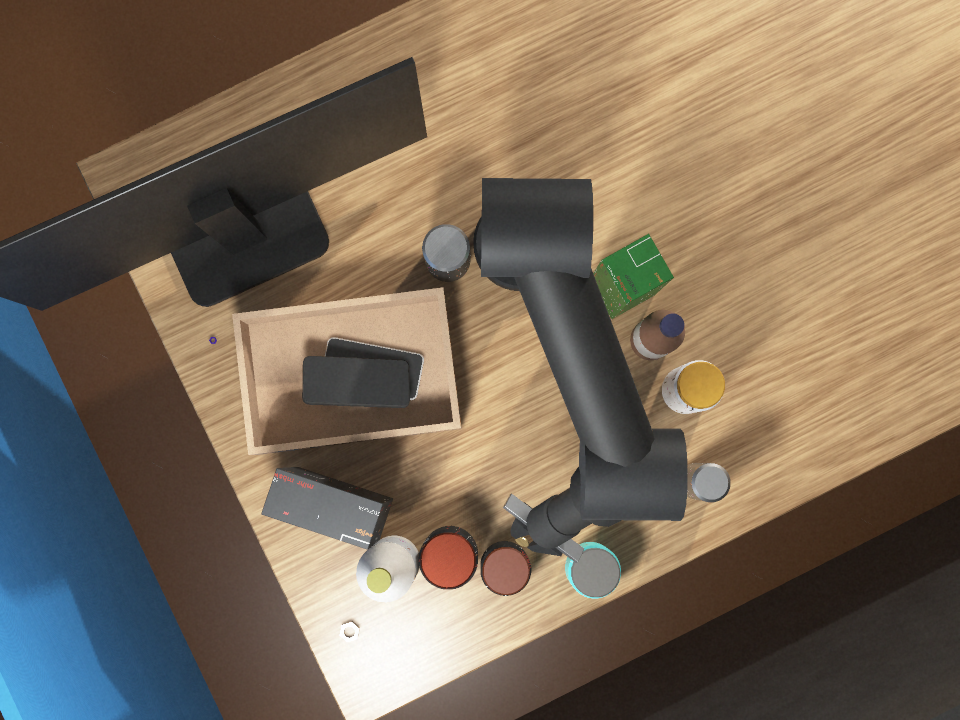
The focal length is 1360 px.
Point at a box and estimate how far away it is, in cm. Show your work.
Pixel: (631, 276)
Opposite edges: (616, 251), (643, 300)
Span in the image = sqrt((643 - 616)^2 + (300 - 251)^2) = 56 px
Actual span: about 7.4 cm
Depth = focal length * actual span / span in the image = 1360 * 7.4 / 56 = 179.7 cm
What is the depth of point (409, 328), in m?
1.989
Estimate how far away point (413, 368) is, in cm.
197.6
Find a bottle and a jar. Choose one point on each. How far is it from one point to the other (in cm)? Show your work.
Bottle: pixel (657, 335), depth: about 181.2 cm
Jar: pixel (505, 568), depth: about 186.8 cm
Offset in the image plane: about 37.7 cm
Depth offset = 186.8 - 181.2 = 5.6 cm
Total distance = sqrt(offset in the image plane^2 + depth offset^2) = sqrt(37.7^2 + 5.6^2) = 38.1 cm
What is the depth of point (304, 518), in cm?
176.1
